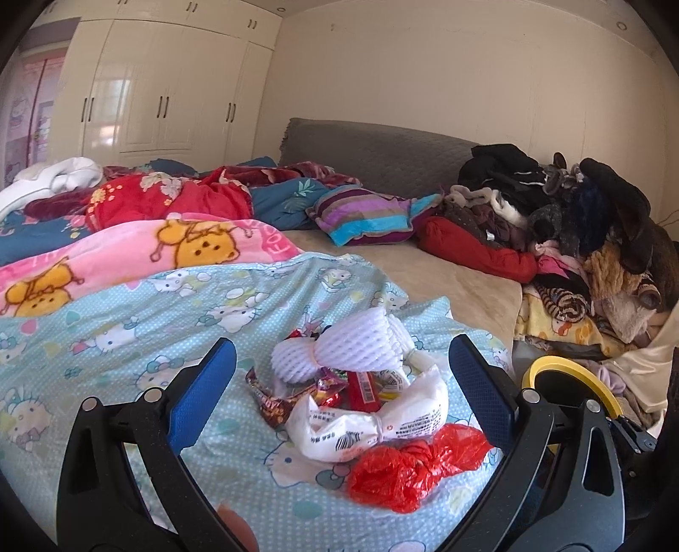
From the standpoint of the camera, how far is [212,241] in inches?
20.36

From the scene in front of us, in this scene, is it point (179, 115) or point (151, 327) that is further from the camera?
point (179, 115)

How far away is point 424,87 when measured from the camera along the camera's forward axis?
61.58 inches

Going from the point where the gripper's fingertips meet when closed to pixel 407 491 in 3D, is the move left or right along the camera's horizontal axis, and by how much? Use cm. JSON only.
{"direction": "right", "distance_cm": 5.4}

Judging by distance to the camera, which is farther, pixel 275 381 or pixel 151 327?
pixel 151 327

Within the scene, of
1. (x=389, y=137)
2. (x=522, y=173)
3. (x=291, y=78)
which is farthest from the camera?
(x=291, y=78)

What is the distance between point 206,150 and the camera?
7.639ft

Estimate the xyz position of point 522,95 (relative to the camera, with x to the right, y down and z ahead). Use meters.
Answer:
(1.273, -1.215, 1.165)

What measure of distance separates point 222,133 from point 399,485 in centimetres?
307.9

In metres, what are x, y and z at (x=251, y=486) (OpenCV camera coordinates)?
(-0.077, 0.188, 0.160)

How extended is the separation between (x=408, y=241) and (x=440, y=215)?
175 mm

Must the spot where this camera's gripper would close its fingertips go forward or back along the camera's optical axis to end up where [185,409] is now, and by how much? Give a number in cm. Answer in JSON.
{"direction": "back", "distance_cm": 6.9}

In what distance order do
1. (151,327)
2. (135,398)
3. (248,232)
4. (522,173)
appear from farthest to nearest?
(522,173) > (248,232) > (151,327) > (135,398)

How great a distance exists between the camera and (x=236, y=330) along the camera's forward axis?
363mm

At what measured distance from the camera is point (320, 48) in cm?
195.1

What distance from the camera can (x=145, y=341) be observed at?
0.914ft

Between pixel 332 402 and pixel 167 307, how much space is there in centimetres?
30.7

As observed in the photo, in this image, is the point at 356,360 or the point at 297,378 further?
the point at 297,378

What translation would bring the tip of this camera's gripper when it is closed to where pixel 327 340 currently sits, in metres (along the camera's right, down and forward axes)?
(-0.010, 0.029, 0.104)

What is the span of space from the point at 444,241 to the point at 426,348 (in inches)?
23.49

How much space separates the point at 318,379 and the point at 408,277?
50.0 centimetres

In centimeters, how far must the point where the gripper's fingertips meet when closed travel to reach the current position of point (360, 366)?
10.7

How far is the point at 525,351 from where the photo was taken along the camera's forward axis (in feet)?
2.541

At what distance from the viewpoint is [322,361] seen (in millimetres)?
237

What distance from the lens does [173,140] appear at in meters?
1.974

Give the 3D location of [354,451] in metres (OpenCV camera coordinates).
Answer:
(0.014, 0.166, 0.198)

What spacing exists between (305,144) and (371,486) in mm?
2280
